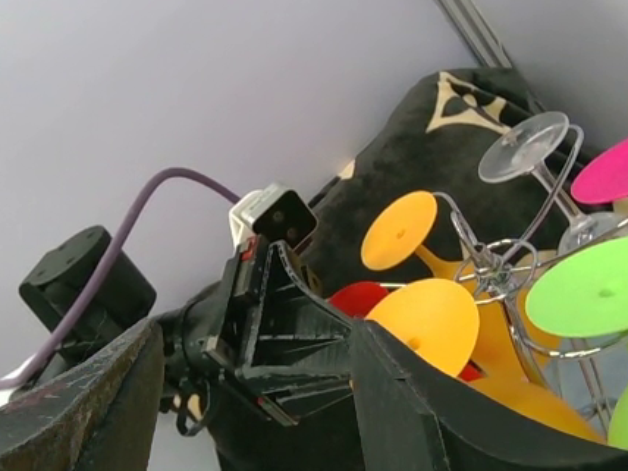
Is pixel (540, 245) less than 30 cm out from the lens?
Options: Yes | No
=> No
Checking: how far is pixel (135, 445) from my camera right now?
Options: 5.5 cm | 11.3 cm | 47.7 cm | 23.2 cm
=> 11.3 cm
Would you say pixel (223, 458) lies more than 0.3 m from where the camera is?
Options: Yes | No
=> Yes
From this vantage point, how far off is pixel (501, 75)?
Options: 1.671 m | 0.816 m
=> 0.816 m
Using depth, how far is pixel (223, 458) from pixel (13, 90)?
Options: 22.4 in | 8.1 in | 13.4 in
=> 22.4 in
